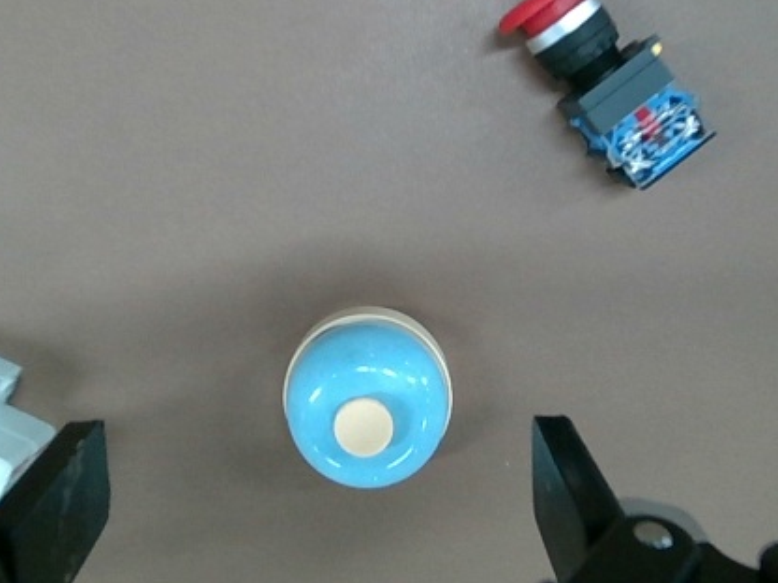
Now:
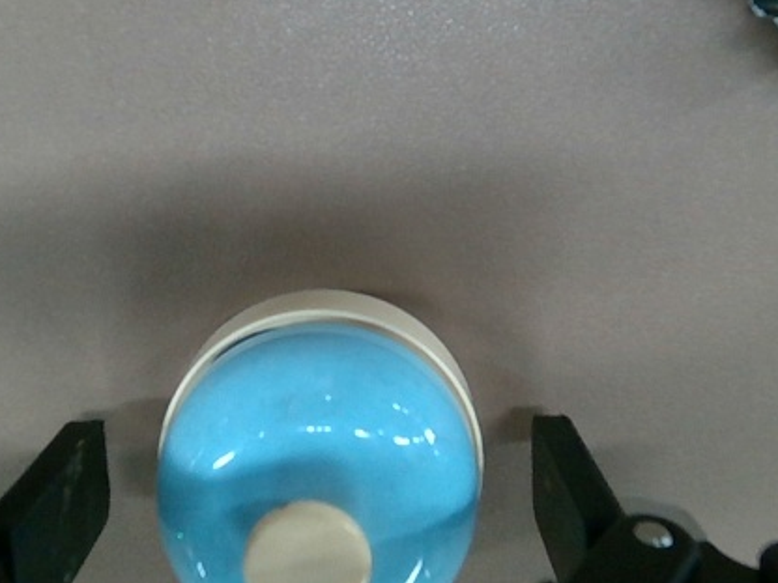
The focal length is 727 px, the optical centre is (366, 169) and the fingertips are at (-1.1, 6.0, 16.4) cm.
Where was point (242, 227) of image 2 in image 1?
[325, 273]
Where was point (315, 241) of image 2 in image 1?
[362, 281]
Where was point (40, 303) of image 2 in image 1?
[218, 316]
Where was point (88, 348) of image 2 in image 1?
[242, 340]
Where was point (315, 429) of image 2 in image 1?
[364, 369]
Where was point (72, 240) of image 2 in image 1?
[234, 282]
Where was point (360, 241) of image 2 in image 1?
[386, 281]
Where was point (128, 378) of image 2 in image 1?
[263, 355]
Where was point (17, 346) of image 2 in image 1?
[206, 339]
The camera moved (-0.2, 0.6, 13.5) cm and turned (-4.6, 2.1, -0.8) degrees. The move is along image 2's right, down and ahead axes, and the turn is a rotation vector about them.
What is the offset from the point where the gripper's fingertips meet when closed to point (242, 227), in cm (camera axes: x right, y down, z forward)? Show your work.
Match in image 1: (325, 273)
Lens distortion: small
Corrected for the turn = (325, 273) rotated by (4.6, -2.1, 0.8) degrees = (298, 213)
Parallax in x = 298 - 242 = 56 px
Pixels from centre = 298 - 366 = -68 px
Depth = (focal length × move right - pixels from centre × move ahead) / parallax = (727 × (-0.2) - (-68) × 13.5) / 56 = (-145.4 - (-918)) / 56 = 772.6 / 56 = 13.8 cm
Right of the camera = (x - centre x) × depth / focal length = (242 - 366) × 13.8 / 727 = -2.4 cm
Down from the camera = (y - centre y) × depth / focal length = (227 - 169) × 13.8 / 727 = 1.1 cm
From the fingertips = (right, down, depth) - fingertips = (-2.4, 1.1, 13.8) - (-1.1, 6.0, 16.4) = (-1.3, -4.9, -2.6) cm
Between the fingers? no
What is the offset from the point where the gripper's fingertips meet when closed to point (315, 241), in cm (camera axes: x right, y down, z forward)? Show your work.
Match in image 1: (362, 281)
Lens distortion: small
Corrected for the turn = (362, 281) rotated by (4.6, -2.1, 0.8) degrees = (334, 222)
Parallax in x = 334 - 315 = 19 px
Pixels from centre = 334 - 366 = -32 px
Depth = (focal length × move right - pixels from centre × move ahead) / parallax = (727 × (-0.2) - (-32) × 13.5) / 19 = (-145.4 - (-432)) / 19 = 286.6 / 19 = 15.1 cm
Right of the camera = (x - centre x) × depth / focal length = (315 - 366) × 15.1 / 727 = -1.1 cm
Down from the camera = (y - centre y) × depth / focal length = (241 - 169) × 15.1 / 727 = 1.5 cm
From the fingertips = (right, down, depth) - fingertips = (-1.1, 1.5, 15.1) - (-1.1, 6.0, 16.4) = (0.0, -4.5, -1.3) cm
Between the fingers? no
